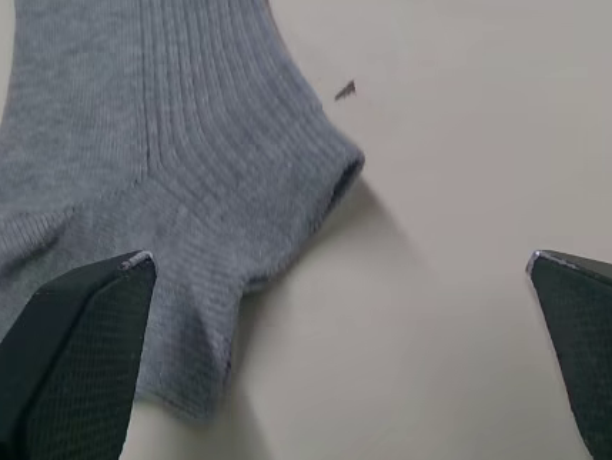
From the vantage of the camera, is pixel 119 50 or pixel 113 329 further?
pixel 119 50

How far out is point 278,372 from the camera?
10.7cm

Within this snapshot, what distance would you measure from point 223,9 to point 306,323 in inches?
3.61

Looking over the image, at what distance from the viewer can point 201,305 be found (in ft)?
0.37

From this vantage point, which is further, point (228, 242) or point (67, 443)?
point (228, 242)

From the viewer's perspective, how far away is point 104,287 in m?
0.08

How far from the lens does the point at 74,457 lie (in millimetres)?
67

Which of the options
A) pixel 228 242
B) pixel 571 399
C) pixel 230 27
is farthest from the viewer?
pixel 230 27

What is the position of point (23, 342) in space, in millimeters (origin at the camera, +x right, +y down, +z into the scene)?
(-33, 13, 65)

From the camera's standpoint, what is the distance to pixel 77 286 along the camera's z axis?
2.94 inches

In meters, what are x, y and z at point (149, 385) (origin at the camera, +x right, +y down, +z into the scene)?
(-0.031, 0.030, 0.108)

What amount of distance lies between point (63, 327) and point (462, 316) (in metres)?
0.07

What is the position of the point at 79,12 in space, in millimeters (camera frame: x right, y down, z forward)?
(-67, -64, 160)

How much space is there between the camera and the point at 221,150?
0.13 meters

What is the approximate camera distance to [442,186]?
11.9 cm

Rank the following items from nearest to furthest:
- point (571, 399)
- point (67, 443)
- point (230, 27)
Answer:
point (67, 443) → point (571, 399) → point (230, 27)

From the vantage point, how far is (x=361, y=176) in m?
0.12

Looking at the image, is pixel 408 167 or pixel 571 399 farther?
pixel 408 167

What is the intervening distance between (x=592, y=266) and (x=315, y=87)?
0.08 m

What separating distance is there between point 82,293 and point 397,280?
61mm

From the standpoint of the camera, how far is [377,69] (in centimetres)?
13.6

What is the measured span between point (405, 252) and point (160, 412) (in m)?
0.06

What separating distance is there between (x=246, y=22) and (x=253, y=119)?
3.5 centimetres
